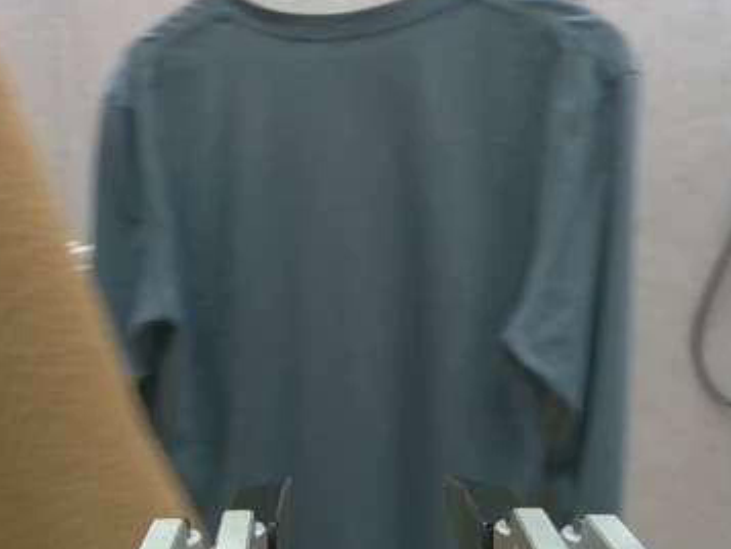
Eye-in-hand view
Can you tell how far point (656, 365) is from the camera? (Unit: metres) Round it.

The camera is 1.66 m from point (656, 365).

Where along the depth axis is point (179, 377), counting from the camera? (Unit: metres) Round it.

It's 0.71 m away.

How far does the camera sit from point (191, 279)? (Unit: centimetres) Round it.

Estimated at 71 cm.

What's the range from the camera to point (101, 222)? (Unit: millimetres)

Around 710 mm.

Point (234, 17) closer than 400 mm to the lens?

no

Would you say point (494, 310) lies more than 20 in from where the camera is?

yes

